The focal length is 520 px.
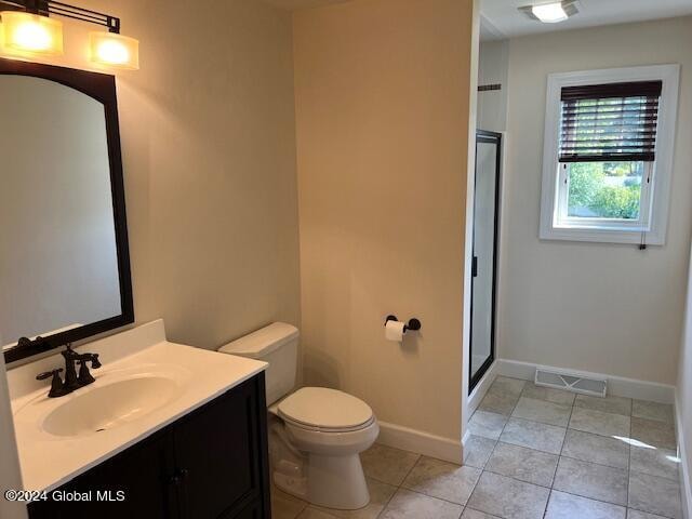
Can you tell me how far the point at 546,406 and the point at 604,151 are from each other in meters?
1.70

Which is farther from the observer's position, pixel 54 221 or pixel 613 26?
pixel 613 26

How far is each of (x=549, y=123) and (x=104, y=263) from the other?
288 centimetres

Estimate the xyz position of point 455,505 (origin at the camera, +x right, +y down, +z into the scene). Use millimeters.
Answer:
(515, 1155, 2441)

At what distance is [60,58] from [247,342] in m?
1.39

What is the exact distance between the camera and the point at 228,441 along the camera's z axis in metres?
1.81

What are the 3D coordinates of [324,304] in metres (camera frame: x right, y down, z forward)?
(-0.12, 0.26, 3.04)

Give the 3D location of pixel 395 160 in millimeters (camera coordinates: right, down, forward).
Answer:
(254, -510, 2682)

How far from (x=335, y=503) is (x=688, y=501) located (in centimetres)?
156

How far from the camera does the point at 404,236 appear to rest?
8.95 feet

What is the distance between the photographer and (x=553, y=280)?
3635mm

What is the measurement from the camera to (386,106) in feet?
8.71

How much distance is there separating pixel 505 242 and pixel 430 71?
162 centimetres

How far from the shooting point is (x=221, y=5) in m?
2.32

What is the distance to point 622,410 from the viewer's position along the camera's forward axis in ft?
11.0

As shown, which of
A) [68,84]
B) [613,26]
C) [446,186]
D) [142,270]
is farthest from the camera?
[613,26]

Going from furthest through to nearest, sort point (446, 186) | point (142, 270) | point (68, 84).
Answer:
point (446, 186) → point (142, 270) → point (68, 84)

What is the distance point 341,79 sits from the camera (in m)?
2.75

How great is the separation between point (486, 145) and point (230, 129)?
5.51 feet

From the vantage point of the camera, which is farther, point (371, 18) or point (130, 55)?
point (371, 18)

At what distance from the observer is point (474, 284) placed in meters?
3.28

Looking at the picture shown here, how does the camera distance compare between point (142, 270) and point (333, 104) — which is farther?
point (333, 104)

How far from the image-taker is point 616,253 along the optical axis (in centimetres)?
341
